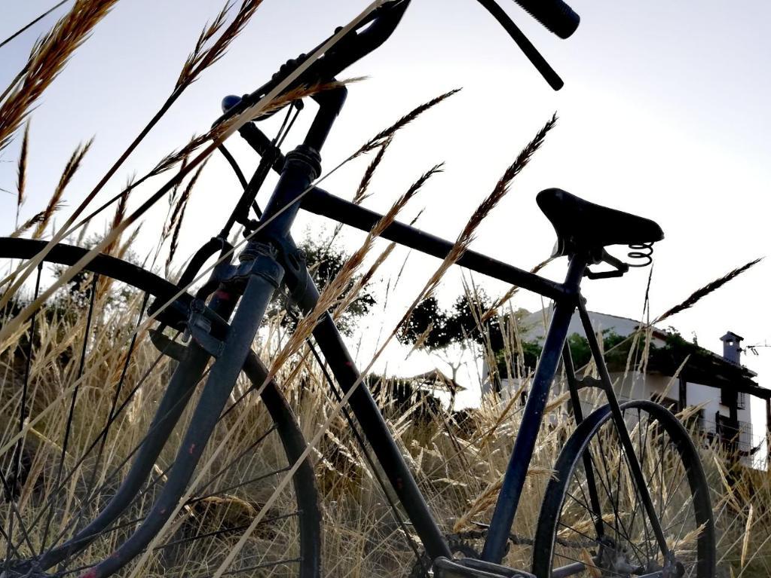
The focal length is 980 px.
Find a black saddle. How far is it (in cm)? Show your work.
Pixel: (593, 224)
Opposite edges: (539, 206), (662, 239)
Apparent size = sqrt((662 - 539)**2 + (239 - 206)**2) = 127 px
Actual size ~ 20.3 cm
Distance = focal length * actual size / apparent size = 980 * 20.3 / 127 = 156.6 cm
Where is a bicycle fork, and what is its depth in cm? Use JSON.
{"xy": [200, 414], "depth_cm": 113.4}
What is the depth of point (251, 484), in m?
2.137
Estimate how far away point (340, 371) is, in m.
1.290
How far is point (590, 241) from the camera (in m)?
1.574
